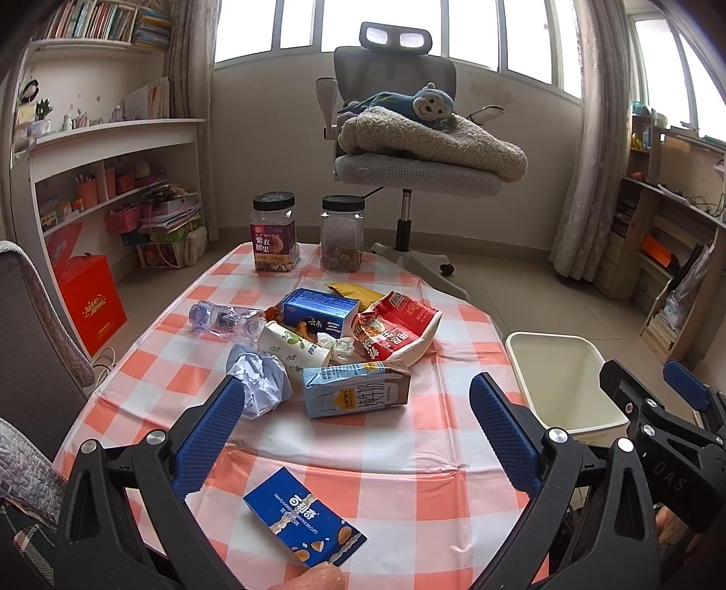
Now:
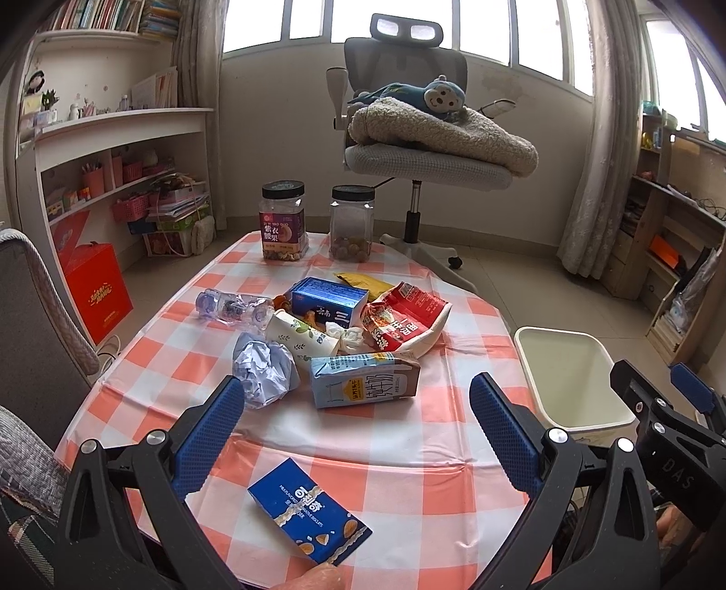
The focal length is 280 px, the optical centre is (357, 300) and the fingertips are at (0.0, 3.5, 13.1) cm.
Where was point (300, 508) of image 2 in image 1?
[295, 516]
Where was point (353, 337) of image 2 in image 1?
[344, 347]
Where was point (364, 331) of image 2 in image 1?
[355, 341]
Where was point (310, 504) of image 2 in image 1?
[305, 511]
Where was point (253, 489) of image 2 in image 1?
[248, 498]
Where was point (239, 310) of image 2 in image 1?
[231, 322]
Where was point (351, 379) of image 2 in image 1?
[342, 389]
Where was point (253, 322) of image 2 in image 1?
[245, 333]
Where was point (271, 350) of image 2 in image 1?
[263, 361]
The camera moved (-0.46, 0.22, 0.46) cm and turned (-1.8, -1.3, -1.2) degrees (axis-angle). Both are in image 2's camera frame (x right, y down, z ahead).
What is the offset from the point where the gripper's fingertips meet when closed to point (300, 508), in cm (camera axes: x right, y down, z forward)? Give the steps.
In image 1: (295, 516)
Lens distortion: too large to triangulate
Depth ≈ 18.8 cm
Right of the camera ≈ -4.9 cm
Down from the camera ≈ 17.8 cm
Offset = (right, down, depth) − fingertips = (-4.9, 17.8, 18.8) − (0.0, 3.5, 13.1) = (-4.9, 14.3, 5.7) cm
Between the fingers? no
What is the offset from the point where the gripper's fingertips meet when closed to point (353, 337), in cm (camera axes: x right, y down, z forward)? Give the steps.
In image 1: (344, 347)
Lens distortion: small
Corrected for the turn = (344, 347) rotated by (1.8, 1.3, 1.2) degrees = (350, 338)
Shift in x = 350 − 353 = -3 px, too small to triangulate
Depth ≈ 36.7 cm
Right of the camera = (x − centre x) × depth / focal length = (353 − 357) × 36.7 / 280 = -0.5 cm
Down from the camera = (y − centre y) × depth / focal length = (337 − 300) × 36.7 / 280 = 4.8 cm
Offset = (right, down, depth) − fingertips = (-0.5, 4.8, 36.7) − (0.0, 3.5, 13.1) = (-0.5, 1.3, 23.6) cm
Between the fingers? no
